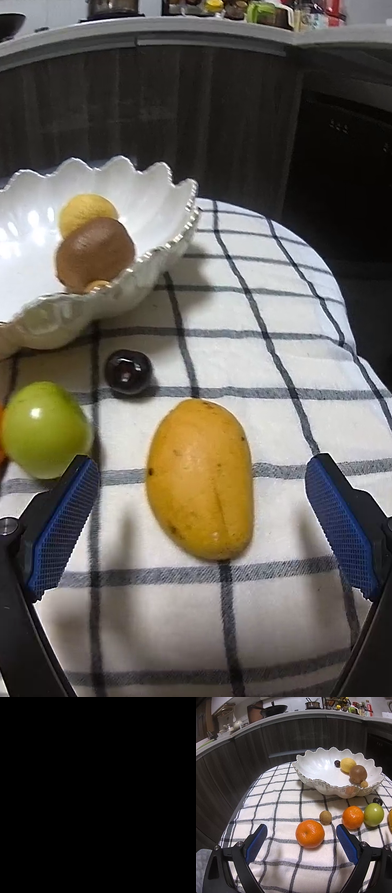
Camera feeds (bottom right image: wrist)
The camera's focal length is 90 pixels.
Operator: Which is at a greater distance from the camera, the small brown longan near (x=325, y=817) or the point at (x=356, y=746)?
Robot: point at (x=356, y=746)
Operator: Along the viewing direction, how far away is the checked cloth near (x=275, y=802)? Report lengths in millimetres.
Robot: 246
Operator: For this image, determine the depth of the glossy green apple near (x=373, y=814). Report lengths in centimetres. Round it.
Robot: 12
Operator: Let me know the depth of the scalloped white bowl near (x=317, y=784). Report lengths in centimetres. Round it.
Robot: 18
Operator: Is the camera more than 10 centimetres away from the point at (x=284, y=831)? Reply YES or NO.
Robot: YES
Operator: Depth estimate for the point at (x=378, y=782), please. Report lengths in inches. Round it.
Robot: 6
